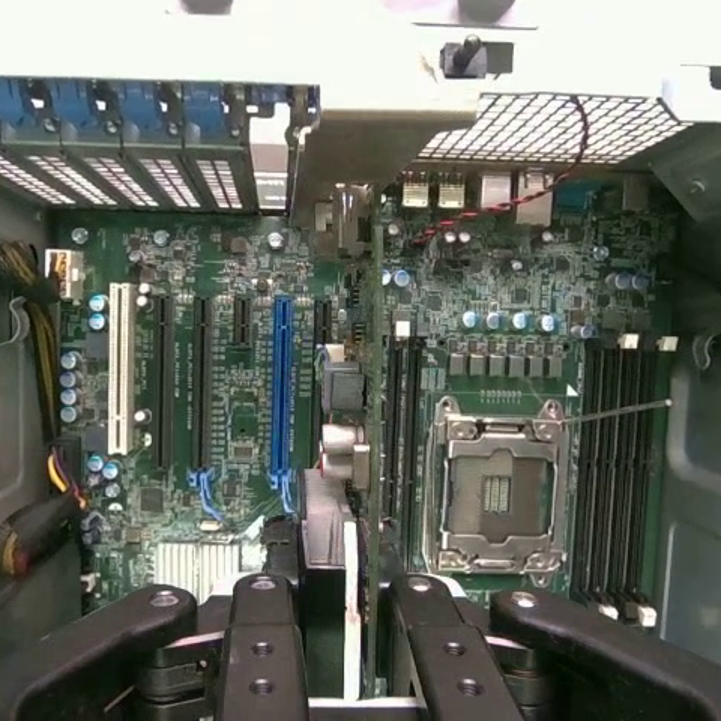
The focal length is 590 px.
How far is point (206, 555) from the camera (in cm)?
30.9
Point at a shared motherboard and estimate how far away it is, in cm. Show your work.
Position in the image: (208, 323)
Edge pixels: (61, 395), (658, 392)
Size in the image = sqrt((658 - 61)^2 + (395 - 392)^2) = 597 px
Actual size: about 31.0 cm
Distance = focal length * actual size / size in the image = 590 * 31.0 / 597 = 30.6 cm
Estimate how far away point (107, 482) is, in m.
0.308
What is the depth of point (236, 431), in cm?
30.9
